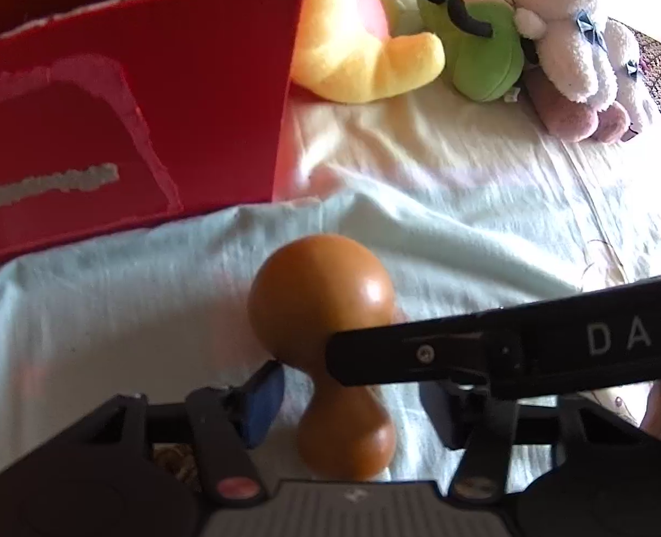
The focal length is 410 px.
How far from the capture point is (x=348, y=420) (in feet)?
0.430

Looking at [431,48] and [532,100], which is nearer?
[431,48]

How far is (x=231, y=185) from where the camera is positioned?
0.172 m

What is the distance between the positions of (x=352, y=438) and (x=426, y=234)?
11.6cm

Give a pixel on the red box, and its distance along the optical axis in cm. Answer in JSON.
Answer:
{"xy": [101, 99], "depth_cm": 10.1}

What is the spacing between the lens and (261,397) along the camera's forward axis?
113 mm

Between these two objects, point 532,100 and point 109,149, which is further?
point 532,100

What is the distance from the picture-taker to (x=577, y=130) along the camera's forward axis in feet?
0.807

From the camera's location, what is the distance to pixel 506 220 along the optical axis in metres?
0.226

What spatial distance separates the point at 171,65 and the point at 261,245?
0.104 meters

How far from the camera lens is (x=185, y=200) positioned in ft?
0.562

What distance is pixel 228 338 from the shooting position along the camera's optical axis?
0.176 meters

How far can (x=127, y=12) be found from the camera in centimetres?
7.7

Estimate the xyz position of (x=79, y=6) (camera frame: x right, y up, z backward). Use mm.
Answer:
(-185, 186, -204)

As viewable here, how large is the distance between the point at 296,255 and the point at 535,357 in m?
0.084

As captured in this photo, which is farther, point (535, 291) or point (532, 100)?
point (532, 100)

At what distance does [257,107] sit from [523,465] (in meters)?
0.206

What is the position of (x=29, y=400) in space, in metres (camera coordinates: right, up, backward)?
(-0.143, -0.061, -0.145)
